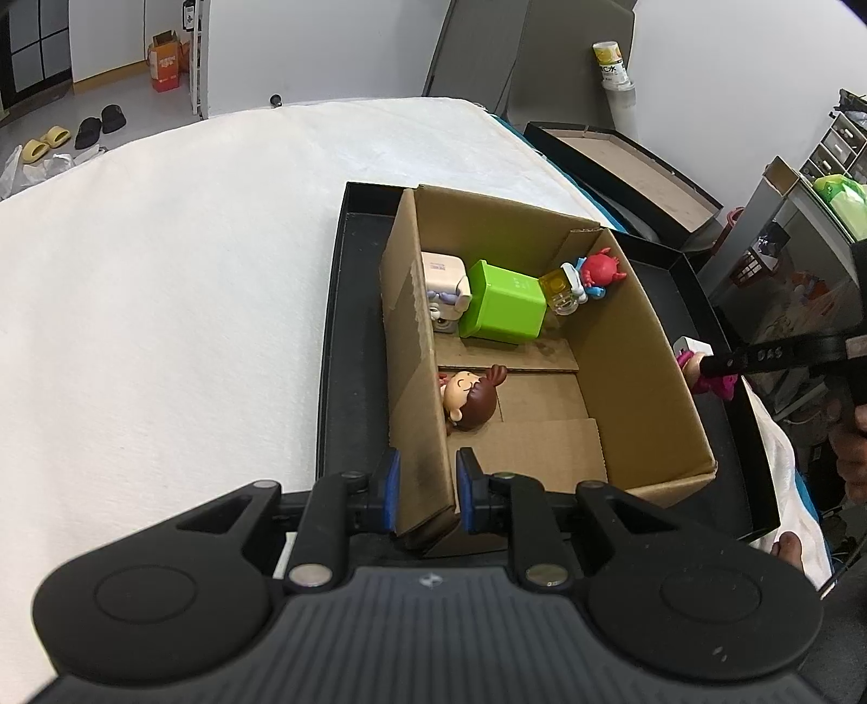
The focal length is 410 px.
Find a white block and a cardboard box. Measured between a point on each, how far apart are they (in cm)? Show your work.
White block: pixel (445, 282), depth ~ 26.3 cm
Cardboard box: pixel (634, 347), depth ~ 24.8 cm
Gap in the image plane ~ 13.5 cm
Depth gap = 26.3 - 24.8 = 1.5 cm
Distance = sqrt(gap in the image plane**2 + depth gap**2) = sqrt(13.5**2 + 1.5**2) = 13.6 cm
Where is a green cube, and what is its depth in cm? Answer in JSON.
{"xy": [504, 310], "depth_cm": 27.1}
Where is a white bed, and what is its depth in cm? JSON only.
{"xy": [163, 298], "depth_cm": 27.0}
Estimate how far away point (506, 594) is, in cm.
5.6
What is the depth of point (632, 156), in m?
0.814
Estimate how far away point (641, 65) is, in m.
0.733
